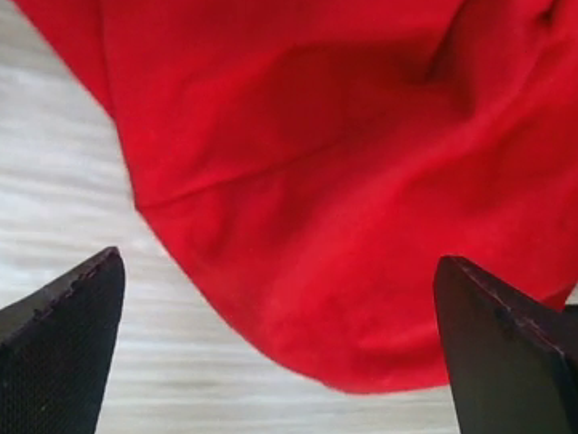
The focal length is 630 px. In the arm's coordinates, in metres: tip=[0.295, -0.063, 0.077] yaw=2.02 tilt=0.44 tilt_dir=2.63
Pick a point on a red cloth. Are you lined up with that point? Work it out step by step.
Red cloth: pixel (383, 36)
Spot straight below the gripper: (212, 132)
Offset right in the image ≈ 0.057 m
Offset up in the image ≈ 0.024 m
Image right, in the arm's axes = (cos(yaw), sin(yaw)) = (cos(2.02), sin(2.02)) = (-0.434, 0.901)
Image up, in the arm's axes = (-sin(yaw), cos(yaw)) = (-0.901, -0.434)
Move = offset right × image right + offset up × image up = 0.057 × (-0.434, 0.901) + 0.024 × (-0.901, -0.434) = (-0.046, 0.041) m
Target = tip + move = (0.295, -0.063) + (-0.046, 0.041) = (0.249, -0.022) m
Length of the move = √((-0.046)² + 0.041²) = 0.062 m
Lined up (within 0.02 m)? 0.062 ≥ 0.02, so no
